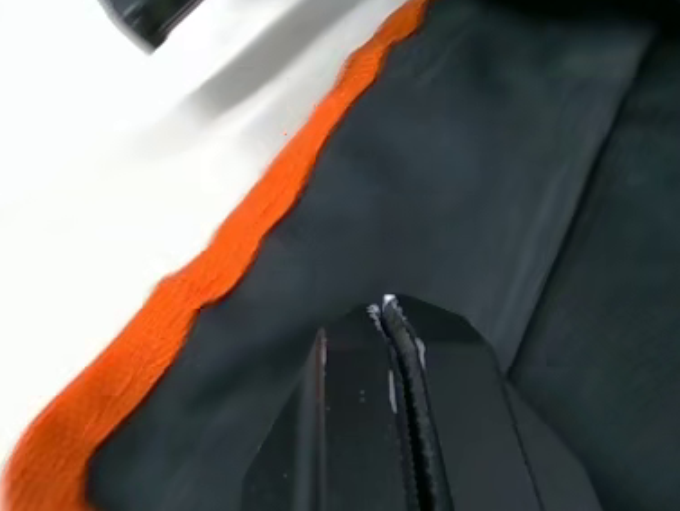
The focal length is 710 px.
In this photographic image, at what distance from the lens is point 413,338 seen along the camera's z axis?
0.255ft

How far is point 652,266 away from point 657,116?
30 millimetres

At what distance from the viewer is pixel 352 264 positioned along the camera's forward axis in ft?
0.36

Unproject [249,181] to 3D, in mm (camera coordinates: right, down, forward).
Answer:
(-17, -14, 134)

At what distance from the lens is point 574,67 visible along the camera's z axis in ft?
0.40

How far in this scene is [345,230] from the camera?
11.5 centimetres

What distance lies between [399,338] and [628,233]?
4.3cm

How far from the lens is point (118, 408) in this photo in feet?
0.34

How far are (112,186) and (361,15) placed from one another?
6.5 cm

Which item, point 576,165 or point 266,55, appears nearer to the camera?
point 576,165

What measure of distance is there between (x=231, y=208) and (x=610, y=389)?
7.2cm

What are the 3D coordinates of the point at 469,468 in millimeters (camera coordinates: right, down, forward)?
(12, 19, 64)

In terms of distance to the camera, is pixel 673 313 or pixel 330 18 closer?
pixel 673 313

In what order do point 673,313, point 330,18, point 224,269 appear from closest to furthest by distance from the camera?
point 673,313
point 224,269
point 330,18

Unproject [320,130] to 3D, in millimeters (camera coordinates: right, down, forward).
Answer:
(-4, -23, 132)

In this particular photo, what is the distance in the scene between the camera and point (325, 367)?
2.92 inches

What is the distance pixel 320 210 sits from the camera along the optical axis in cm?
11.9

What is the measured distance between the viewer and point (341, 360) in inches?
2.96

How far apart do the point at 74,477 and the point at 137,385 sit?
0.02 meters

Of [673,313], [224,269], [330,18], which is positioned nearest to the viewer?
[673,313]

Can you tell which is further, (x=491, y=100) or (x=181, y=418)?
(x=491, y=100)

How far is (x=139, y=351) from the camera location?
0.353 ft

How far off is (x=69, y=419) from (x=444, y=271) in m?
0.06
